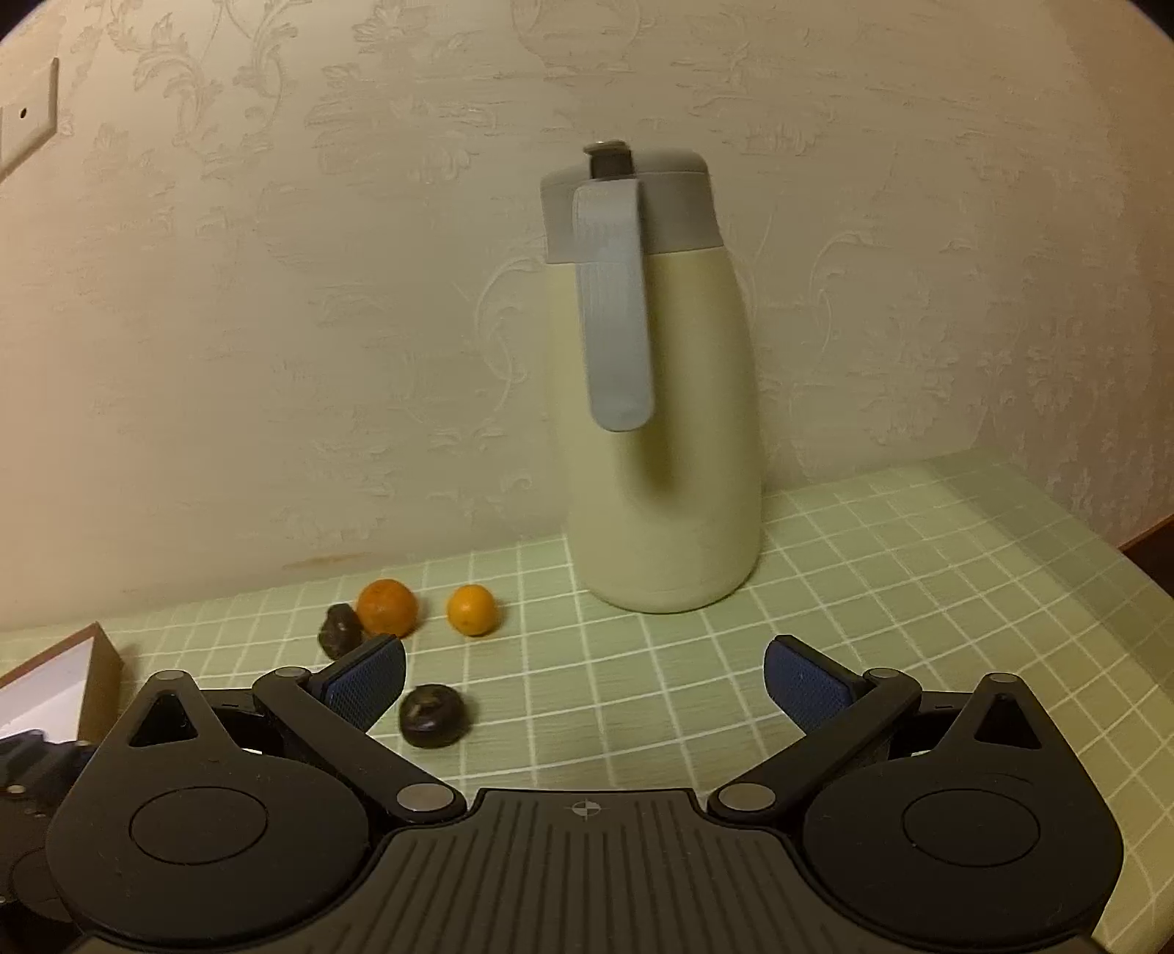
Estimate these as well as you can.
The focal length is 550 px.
Width of the tall cream thermos jug near (633,481) greater than 4.7 cm?
Answer: Yes.
